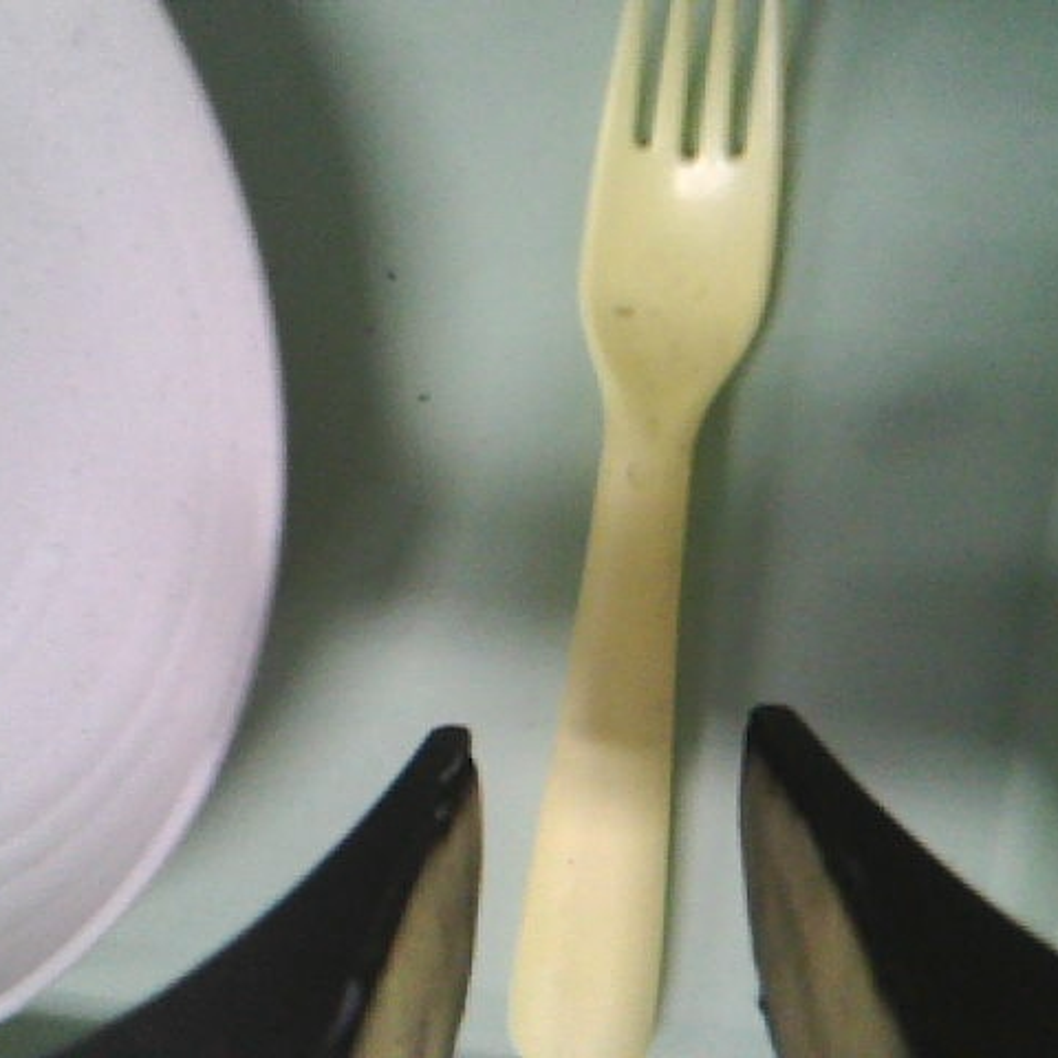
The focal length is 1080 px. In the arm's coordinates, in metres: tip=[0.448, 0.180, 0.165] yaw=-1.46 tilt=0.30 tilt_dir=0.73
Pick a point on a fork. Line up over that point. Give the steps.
Fork: pixel (682, 214)
Spot straight below the gripper: (674, 704)
Offset right in the picture ~ 0.002 m
Offset up in the picture ~ 0.066 m
Picture right, in the arm's axes = (cos(yaw), sin(yaw)) = (cos(-1.46), sin(-1.46)) = (0.111, -0.994)
Picture up, in the arm's axes = (-sin(yaw), cos(yaw)) = (0.994, 0.111)
Move = offset right * picture right + offset up * picture up = 0.002 * (0.111, -0.994) + 0.066 * (0.994, 0.111) = (0.066, 0.005) m
New position = tip + move = (0.448, 0.180) + (0.066, 0.005) = (0.514, 0.185) m
Distance to move = sqrt(0.066**2 + 0.005**2) = 0.066 m
Lined up to begin with (within 0.02 m)? 0.066 >= 0.02, so no
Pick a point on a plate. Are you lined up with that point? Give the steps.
Plate: pixel (93, 450)
Spot straight below the gripper: (674, 704)
Offset right in the picture ~ -0.081 m
Offset up in the picture ~ 0.037 m
Picture right, in the arm's axes = (cos(yaw), sin(yaw)) = (cos(-1.46), sin(-1.46)) = (0.111, -0.994)
Picture up, in the arm's axes = (-sin(yaw), cos(yaw)) = (0.994, 0.111)
Move = offset right * picture right + offset up * picture up = -0.081 * (0.111, -0.994) + 0.037 * (0.994, 0.111) = (0.028, 0.085) m
New position = tip + move = (0.448, 0.180) + (0.028, 0.085) = (0.476, 0.265) m
Distance to move = sqrt(0.028**2 + 0.085**2) = 0.089 m
Lined up (within 0.02 m)? 0.089 >= 0.02, so no
